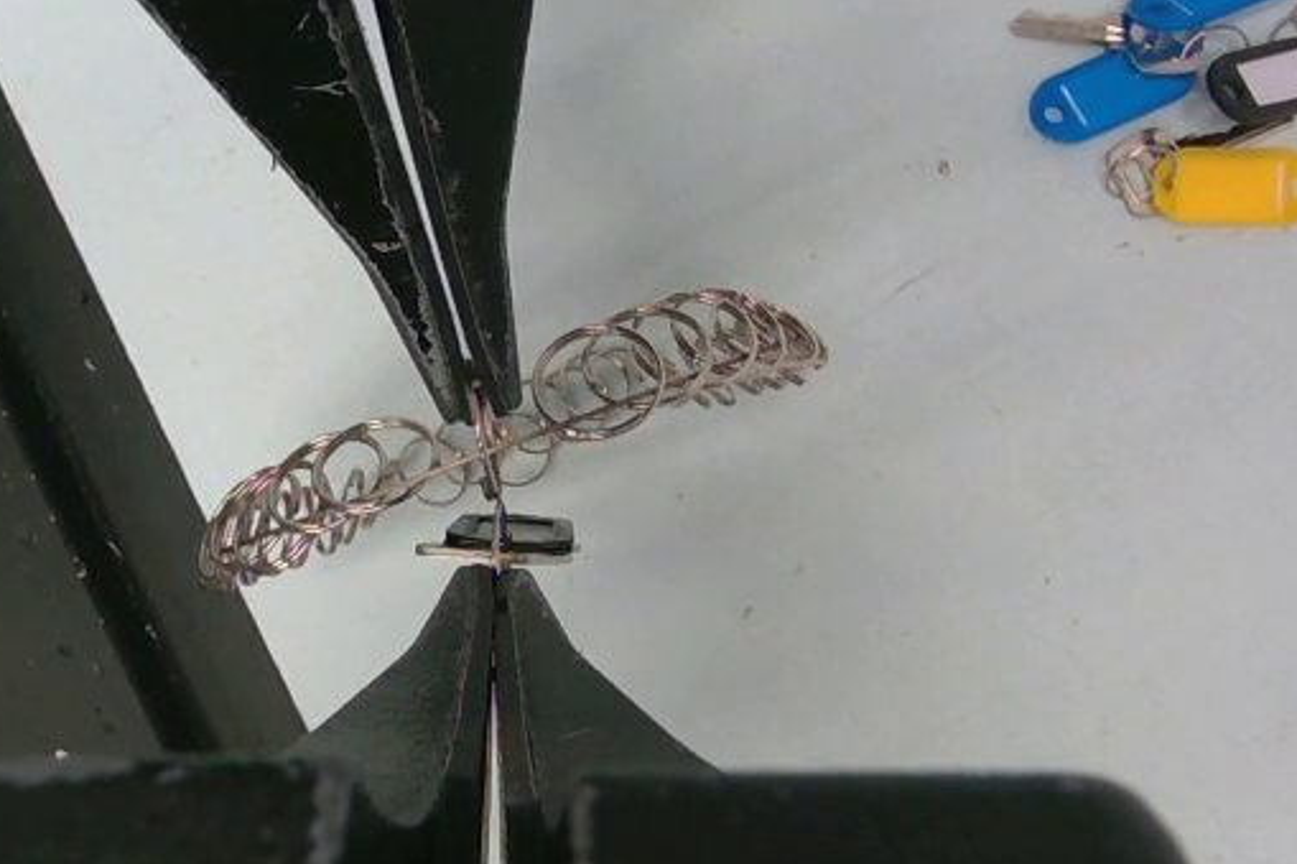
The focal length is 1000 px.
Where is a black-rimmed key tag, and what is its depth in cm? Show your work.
Location: (1260, 82)
Edge pixels: (1252, 47), (1270, 118)
Size in pixels = √((1270 - 1252)² + (118 - 47)²) = 73 px
Physical size ≈ 2.1 cm
Distance = focal length · physical size / size in pixels = 1000 · 2.1 / 73 = 28.8 cm
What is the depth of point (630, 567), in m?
0.298
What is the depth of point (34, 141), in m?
0.314
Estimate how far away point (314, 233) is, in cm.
30.7
